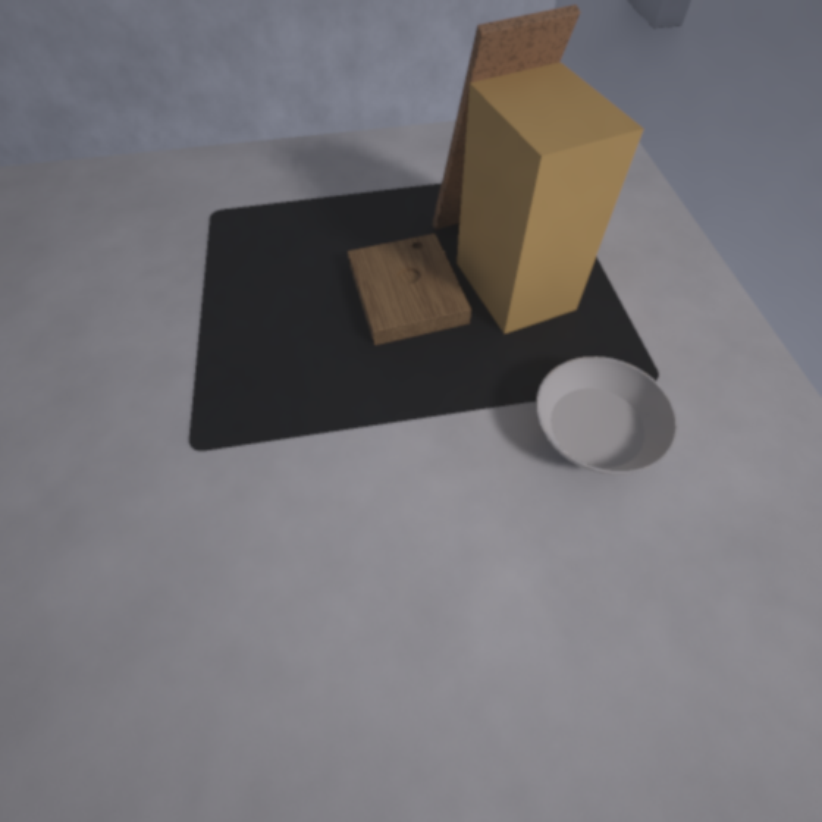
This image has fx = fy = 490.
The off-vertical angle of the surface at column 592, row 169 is 0°.
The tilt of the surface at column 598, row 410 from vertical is 90°.
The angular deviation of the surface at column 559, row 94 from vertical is 90°.
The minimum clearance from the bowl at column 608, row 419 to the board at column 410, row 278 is 81 mm.
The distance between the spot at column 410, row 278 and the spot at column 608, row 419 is 183 mm.
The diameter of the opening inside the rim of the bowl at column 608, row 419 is 82 mm.
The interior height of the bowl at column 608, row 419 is 18 mm.
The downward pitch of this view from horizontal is 58°.
